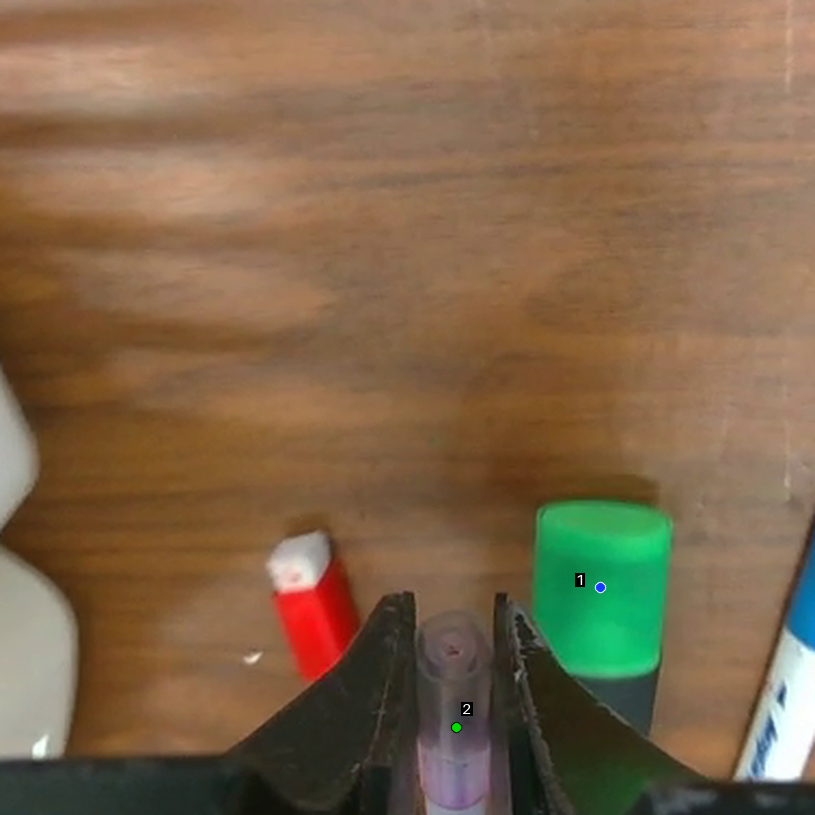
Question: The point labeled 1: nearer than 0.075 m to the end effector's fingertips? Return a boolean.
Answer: True

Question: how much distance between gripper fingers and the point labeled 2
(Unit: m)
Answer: ~0.022 m

